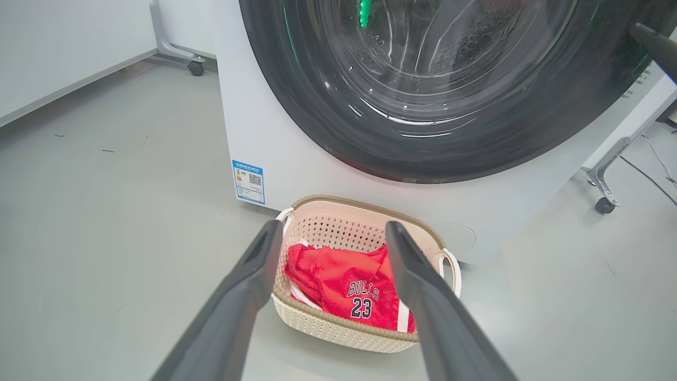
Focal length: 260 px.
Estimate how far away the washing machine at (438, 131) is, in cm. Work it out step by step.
True size ≈ 58.2 cm
Edges: (226, 131), (611, 131)
Size in the image = 611 − 226 = 385 px
Depth = focal length × true size / size in the image = 260 × 58.2 / 385 = 39.3 cm
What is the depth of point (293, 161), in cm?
47.7
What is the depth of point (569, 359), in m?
0.456
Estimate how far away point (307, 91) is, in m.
0.365
